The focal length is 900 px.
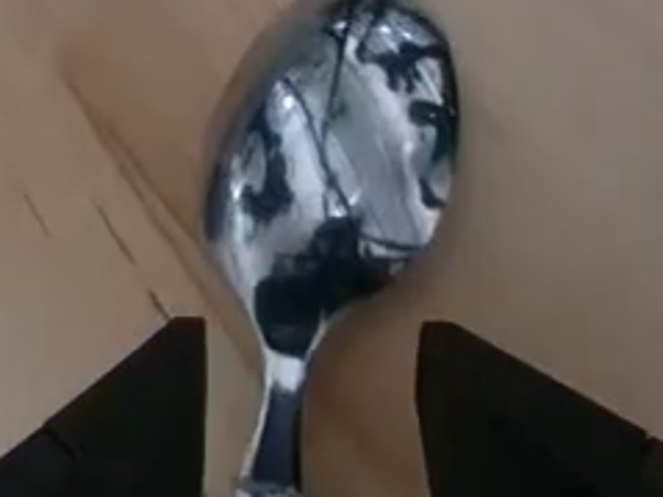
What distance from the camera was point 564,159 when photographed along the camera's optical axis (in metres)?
0.118

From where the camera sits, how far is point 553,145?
118 mm

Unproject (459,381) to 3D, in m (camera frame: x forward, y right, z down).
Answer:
(0.093, 0.013, 0.013)

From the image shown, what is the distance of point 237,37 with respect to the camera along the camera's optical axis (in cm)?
13.0

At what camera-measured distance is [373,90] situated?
0.376 feet

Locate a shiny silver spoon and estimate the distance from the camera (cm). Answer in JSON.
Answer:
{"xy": [309, 248], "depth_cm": 11.4}

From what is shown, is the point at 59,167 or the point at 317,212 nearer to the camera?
the point at 317,212

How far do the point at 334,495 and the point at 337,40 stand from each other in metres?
0.059

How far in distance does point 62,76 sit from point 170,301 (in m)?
0.040

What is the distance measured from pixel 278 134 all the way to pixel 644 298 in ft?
0.162

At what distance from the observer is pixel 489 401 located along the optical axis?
0.282 ft

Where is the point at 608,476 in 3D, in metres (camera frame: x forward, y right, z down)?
(0.071, 0.021, 0.017)

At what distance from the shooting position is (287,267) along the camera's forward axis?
0.114m

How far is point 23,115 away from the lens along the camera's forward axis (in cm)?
13.6

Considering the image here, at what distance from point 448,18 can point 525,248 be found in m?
0.033

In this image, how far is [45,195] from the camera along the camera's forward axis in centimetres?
13.4
